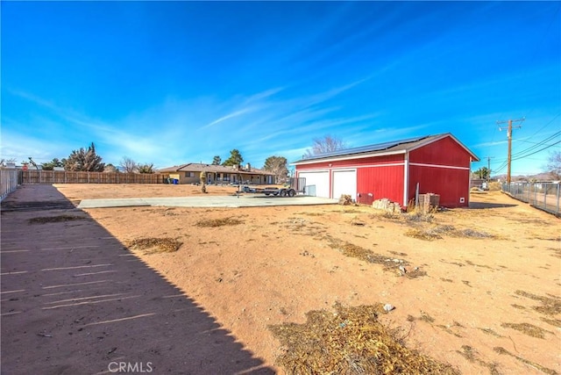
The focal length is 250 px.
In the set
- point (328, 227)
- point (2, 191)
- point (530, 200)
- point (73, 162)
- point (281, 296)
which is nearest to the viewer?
point (281, 296)

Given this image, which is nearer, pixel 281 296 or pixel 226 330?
pixel 226 330

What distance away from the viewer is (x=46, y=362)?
7.13 ft

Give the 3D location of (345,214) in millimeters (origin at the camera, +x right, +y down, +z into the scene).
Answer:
(3095, 1288, 11680)

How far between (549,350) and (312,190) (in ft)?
64.8

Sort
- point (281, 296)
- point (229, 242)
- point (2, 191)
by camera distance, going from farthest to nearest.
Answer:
point (2, 191) > point (229, 242) > point (281, 296)

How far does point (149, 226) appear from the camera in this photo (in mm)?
8094

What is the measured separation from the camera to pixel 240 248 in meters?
5.95

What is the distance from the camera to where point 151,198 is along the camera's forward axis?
1780cm

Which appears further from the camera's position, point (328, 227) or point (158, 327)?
point (328, 227)

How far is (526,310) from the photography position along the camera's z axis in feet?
10.9

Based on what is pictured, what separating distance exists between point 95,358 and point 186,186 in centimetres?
3489

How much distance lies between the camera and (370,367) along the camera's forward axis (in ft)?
7.22

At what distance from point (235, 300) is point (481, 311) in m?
3.31

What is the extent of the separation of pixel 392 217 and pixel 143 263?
9967 millimetres

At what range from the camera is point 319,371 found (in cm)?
219

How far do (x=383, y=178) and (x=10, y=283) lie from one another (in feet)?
51.2

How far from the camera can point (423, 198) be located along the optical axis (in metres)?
13.6

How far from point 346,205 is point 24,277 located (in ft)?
46.0

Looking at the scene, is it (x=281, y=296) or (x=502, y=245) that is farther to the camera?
(x=502, y=245)

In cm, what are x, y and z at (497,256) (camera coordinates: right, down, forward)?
(505, 159, 574)

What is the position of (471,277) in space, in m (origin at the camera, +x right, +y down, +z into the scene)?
(3.43, 1.61, 4.43)

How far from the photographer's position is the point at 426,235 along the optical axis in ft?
24.7
